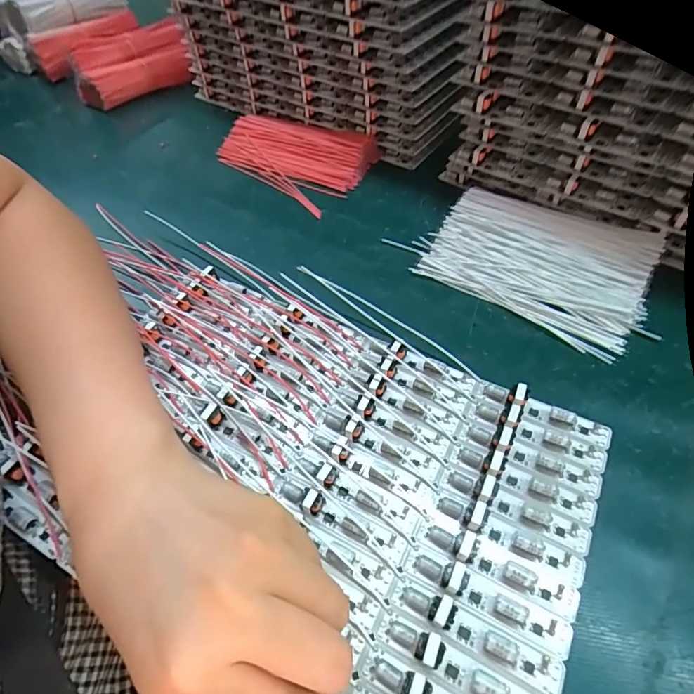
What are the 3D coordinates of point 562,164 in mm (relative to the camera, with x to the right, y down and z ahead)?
(164, -139, 329)

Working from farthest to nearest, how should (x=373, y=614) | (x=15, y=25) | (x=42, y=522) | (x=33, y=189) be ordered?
(x=15, y=25) > (x=33, y=189) > (x=42, y=522) > (x=373, y=614)

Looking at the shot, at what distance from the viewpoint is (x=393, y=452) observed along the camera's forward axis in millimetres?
236

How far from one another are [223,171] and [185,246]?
4.48 inches

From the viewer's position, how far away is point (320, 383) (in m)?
0.267

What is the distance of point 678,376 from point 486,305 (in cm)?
11.9

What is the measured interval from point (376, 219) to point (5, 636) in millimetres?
344

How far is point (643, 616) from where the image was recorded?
7.52 inches

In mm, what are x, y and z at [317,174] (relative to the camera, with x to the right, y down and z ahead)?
(-27, -160, 402)

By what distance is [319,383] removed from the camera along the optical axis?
268 millimetres

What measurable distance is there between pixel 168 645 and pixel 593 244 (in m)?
0.343

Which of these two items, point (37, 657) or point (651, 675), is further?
point (37, 657)

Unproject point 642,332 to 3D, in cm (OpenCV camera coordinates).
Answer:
(19.0, -0.9, 28.0)

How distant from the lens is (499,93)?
324 millimetres

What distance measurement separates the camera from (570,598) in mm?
195

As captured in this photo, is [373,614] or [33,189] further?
[33,189]

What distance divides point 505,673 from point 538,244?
26.7 cm

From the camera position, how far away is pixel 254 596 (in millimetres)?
135

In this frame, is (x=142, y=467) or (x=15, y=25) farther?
(x=15, y=25)

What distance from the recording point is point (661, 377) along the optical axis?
26.0 cm

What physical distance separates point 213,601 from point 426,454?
5.49 inches

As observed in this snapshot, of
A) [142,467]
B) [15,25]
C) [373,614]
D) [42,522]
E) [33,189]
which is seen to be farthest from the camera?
[15,25]

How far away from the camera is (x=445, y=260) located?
0.326 meters
